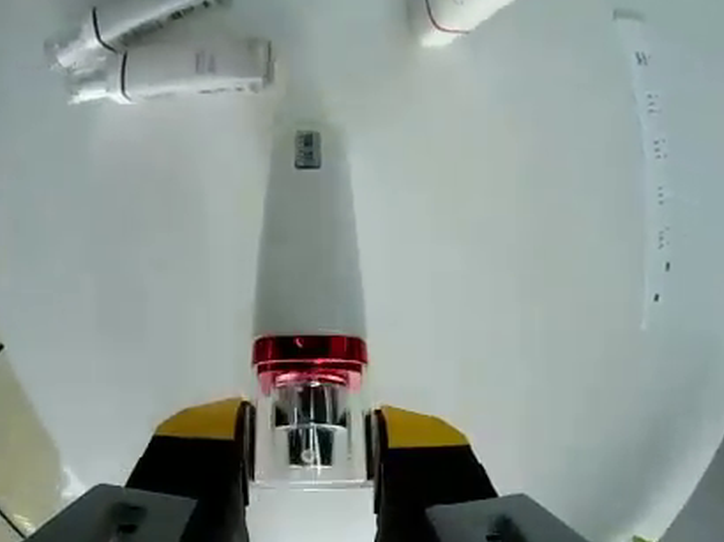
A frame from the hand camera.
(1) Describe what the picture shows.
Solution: A gripper with black and yellow fingers holds the clear end of a white tube-shaped item with a red band, above a pale surface with a few other white packages lying around it.
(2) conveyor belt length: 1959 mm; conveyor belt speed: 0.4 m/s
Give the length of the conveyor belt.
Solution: 1959 mm
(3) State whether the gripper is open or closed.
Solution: Closed around an object
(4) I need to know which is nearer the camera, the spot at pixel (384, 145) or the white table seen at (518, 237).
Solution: spot at pixel (384, 145)
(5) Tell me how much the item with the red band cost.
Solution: I can't tell its price from the photo.
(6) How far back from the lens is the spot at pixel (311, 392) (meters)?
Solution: 0.11
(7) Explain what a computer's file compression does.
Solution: It encodes data more compactly so that files take up less storage space.
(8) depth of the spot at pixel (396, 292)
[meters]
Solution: 0.24
